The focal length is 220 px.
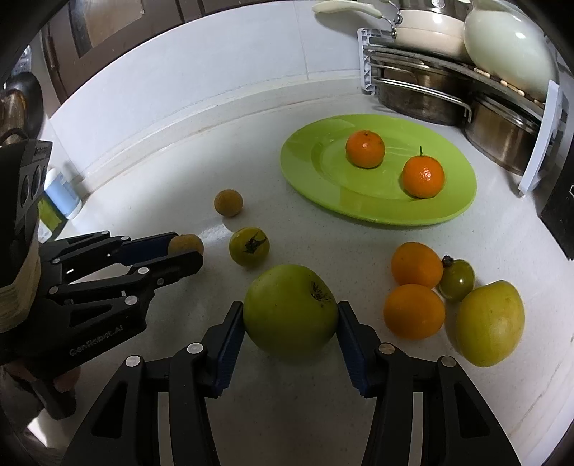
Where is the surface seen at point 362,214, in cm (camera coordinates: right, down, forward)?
(5.3, -2.4, 15.6)

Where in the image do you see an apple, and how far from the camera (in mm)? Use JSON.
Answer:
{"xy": [290, 308], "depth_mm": 90}

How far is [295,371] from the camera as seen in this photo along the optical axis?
0.12m

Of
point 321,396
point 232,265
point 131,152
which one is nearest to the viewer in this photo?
point 321,396

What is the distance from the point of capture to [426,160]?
0.15 metres

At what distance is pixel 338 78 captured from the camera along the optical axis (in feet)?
1.22

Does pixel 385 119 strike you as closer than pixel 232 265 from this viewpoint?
No

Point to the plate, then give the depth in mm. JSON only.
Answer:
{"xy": [305, 186], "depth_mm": 187}

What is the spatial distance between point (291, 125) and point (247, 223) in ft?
0.72

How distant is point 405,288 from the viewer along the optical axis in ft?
0.36

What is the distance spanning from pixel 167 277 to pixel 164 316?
0.171 feet

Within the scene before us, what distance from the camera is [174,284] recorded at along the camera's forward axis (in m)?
0.17

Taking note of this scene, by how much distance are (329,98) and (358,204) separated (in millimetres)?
366

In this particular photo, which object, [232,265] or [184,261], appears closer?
[184,261]

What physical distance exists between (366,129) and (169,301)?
0.31m

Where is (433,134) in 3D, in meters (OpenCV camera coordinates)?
(0.191, -0.149, 0.221)

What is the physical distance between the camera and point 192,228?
0.21 meters

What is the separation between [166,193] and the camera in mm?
261

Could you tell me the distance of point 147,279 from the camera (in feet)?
0.34
